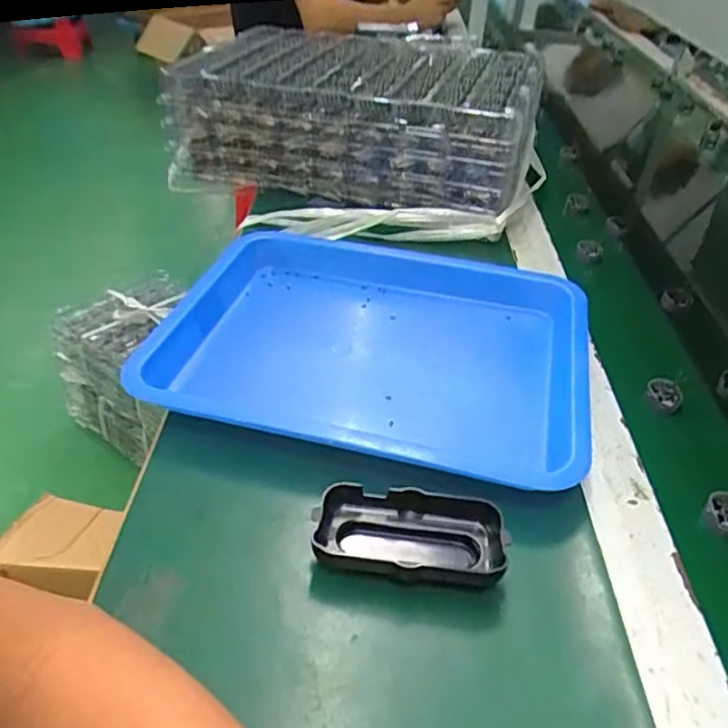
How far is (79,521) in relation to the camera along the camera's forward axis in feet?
3.492

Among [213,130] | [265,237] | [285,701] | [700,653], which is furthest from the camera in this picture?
[213,130]

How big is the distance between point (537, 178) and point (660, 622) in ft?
1.940

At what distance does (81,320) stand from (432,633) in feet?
4.017

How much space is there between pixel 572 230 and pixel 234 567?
0.668 m

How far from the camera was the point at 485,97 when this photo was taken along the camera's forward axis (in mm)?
728

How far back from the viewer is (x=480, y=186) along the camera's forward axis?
27.81 inches

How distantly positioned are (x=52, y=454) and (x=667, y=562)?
4.912 ft

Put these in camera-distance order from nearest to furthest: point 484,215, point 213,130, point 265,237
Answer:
point 265,237 → point 484,215 → point 213,130

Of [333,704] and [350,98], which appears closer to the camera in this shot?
[333,704]

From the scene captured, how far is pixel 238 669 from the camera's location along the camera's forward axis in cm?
32.6

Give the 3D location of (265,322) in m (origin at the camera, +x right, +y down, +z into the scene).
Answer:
(-0.090, -0.038, 0.584)

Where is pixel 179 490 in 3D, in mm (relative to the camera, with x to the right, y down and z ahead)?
(-120, 82, 416)

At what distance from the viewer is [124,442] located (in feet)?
4.670

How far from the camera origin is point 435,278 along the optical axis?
620mm

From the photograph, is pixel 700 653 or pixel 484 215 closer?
pixel 700 653

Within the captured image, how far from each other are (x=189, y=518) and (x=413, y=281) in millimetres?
325

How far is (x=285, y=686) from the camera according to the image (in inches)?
12.55

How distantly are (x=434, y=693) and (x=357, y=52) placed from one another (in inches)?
31.24

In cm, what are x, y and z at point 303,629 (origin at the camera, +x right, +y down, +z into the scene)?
(-3.3, 14.4, 34.7)

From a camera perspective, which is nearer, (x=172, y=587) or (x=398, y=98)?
(x=172, y=587)

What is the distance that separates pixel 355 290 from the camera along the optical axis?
24.37 inches

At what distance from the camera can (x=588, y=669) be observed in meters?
0.330
